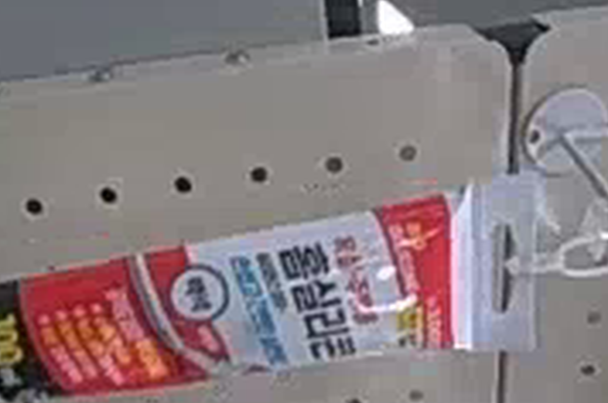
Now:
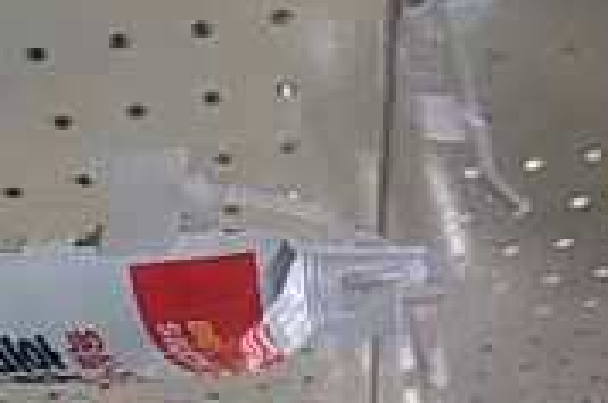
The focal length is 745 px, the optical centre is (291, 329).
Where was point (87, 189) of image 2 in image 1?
out of view
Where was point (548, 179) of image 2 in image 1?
out of view
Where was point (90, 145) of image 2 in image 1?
out of view
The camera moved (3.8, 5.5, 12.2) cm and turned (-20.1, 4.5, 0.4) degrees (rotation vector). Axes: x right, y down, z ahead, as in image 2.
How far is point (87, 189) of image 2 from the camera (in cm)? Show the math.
Same point in image 1: out of view, so can't triangulate
Depth by eye: about 30.7 cm
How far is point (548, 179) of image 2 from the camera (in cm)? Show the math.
Same point in image 1: out of view, so can't triangulate
Depth by eye: about 34.5 cm
